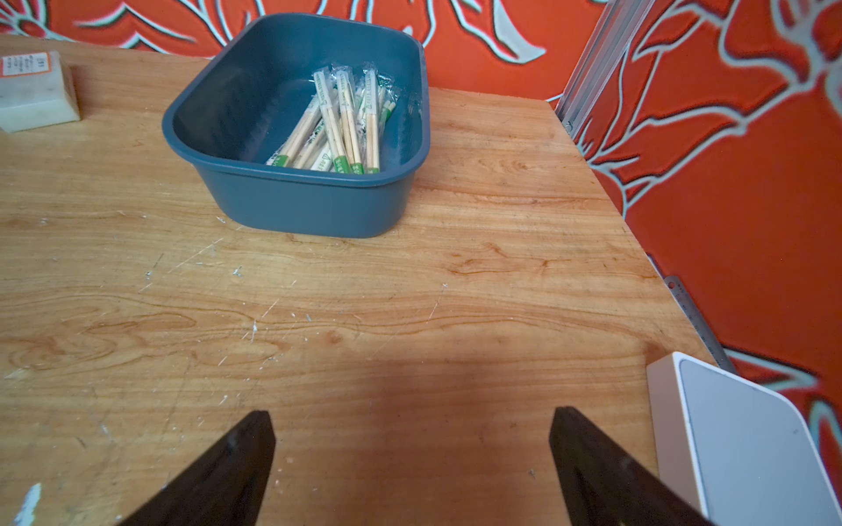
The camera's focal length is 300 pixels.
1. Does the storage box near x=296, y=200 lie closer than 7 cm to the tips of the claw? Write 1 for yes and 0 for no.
0
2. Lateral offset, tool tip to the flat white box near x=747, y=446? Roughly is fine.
right: 17 cm
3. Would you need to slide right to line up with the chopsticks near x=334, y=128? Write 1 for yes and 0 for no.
0
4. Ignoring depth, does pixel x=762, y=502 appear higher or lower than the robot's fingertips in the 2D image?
lower
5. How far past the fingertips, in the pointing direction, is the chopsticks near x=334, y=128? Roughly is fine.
approximately 25 cm
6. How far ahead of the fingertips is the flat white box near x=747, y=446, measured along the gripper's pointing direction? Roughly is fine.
approximately 4 cm
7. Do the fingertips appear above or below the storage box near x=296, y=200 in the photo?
below
